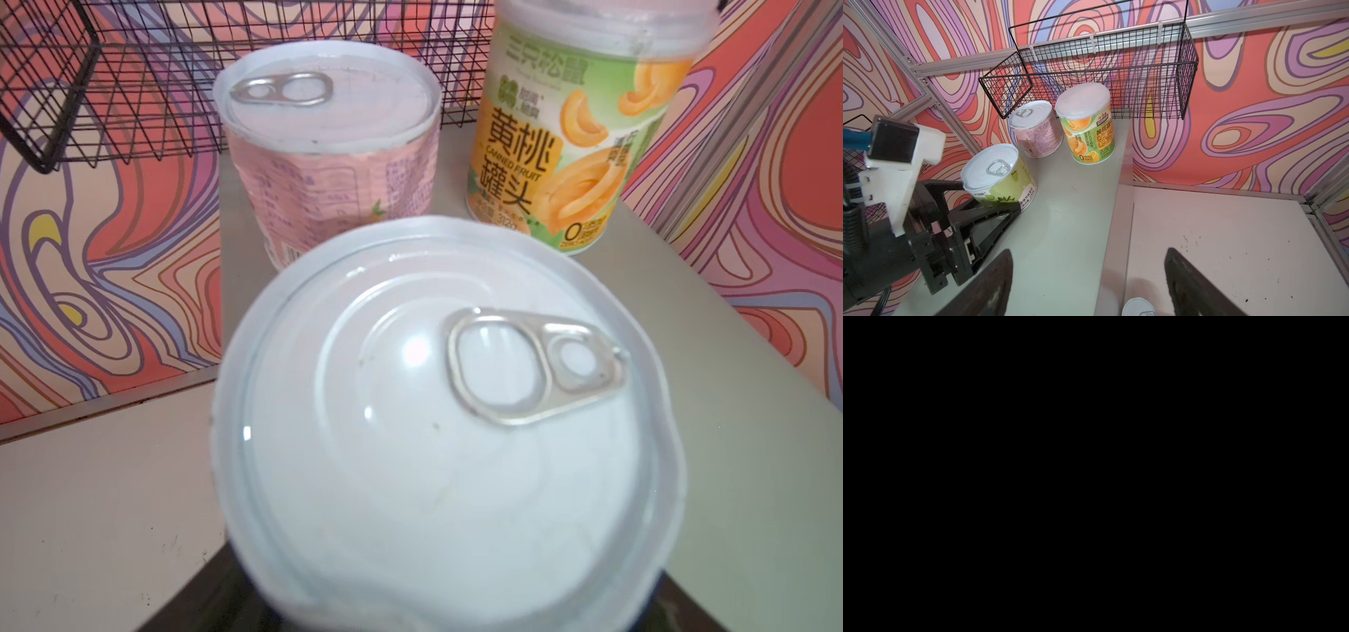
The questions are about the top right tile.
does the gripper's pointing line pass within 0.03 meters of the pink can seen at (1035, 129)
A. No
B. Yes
A.
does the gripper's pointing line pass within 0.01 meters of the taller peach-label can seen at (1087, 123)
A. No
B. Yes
A.
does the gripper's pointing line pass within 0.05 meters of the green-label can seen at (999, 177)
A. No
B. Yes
A.
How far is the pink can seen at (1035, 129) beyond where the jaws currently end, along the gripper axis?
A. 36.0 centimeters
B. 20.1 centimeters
B.
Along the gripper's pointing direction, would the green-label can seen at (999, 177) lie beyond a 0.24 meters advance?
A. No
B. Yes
A.
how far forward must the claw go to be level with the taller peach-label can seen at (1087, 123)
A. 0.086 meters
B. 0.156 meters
B.
